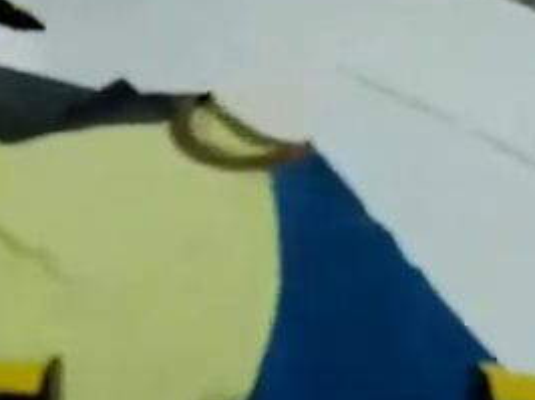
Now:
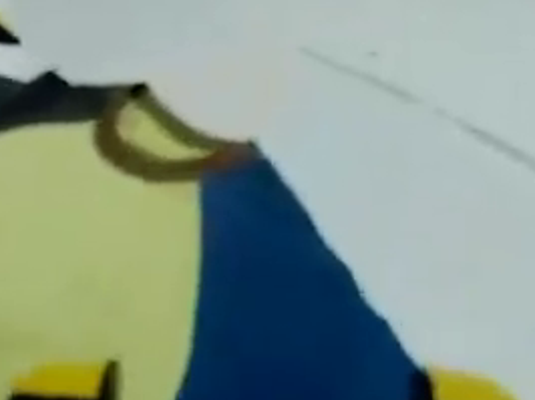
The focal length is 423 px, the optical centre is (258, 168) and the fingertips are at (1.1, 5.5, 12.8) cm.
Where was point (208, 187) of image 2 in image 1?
[277, 178]
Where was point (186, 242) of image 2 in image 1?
[264, 223]
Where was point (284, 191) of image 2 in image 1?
[339, 181]
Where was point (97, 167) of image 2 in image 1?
[176, 160]
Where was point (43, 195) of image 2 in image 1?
[131, 182]
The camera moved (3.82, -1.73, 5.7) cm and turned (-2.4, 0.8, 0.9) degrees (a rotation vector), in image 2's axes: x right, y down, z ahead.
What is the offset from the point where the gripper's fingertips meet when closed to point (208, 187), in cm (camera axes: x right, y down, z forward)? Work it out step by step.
In image 1: (277, 178)
Lens distortion: small
With the camera's turn undone = (277, 178) rotated by (2.4, -0.8, -0.9) degrees = (271, 160)
Shift in x = 271 - 208 = 63 px
Pixels from centre = 271 - 258 = 13 px
Depth = (focal length * move right - pixels from centre * move ahead) / shift = (423 * 3.82 - 13 * 5.7) / 63 = (1615.86 - 74.1) / 63 = 1541.76 / 63 = 24.5 cm
Right of the camera = (x - centre x) * depth / focal length = (208 - 258) * 24.5 / 423 = -2.9 cm
Down from the camera = (y - centre y) * depth / focal length = (187 - 168) * 24.5 / 423 = 1.1 cm
Offset = (right, down, depth) - fingertips = (-2.9, 1.1, 24.5) - (1.1, 5.5, 12.8) = (-4.0, -4.4, 11.7) cm
Between the fingers? no
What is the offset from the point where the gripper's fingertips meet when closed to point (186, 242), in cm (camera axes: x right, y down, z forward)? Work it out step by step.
In image 1: (264, 223)
Lens distortion: small
With the camera's turn undone = (264, 223) rotated by (2.4, -0.8, -0.9) degrees = (259, 205)
Shift in x = 259 - 186 = 73 px
Pixels from centre = 259 - 258 = 1 px
Depth = (focal length * move right - pixels from centre * move ahead) / shift = (423 * 3.82 - 1 * 5.7) / 73 = (1615.86 - 5.7) / 73 = 1610.16 / 73 = 22.1 cm
Right of the camera = (x - centre x) * depth / focal length = (186 - 258) * 22.1 / 423 = -3.8 cm
Down from the camera = (y - centre y) * depth / focal length = (242 - 168) * 22.1 / 423 = 3.9 cm
Offset = (right, down, depth) - fingertips = (-3.8, 3.9, 22.1) - (1.1, 5.5, 12.8) = (-4.9, -1.6, 9.3) cm
Between the fingers? no
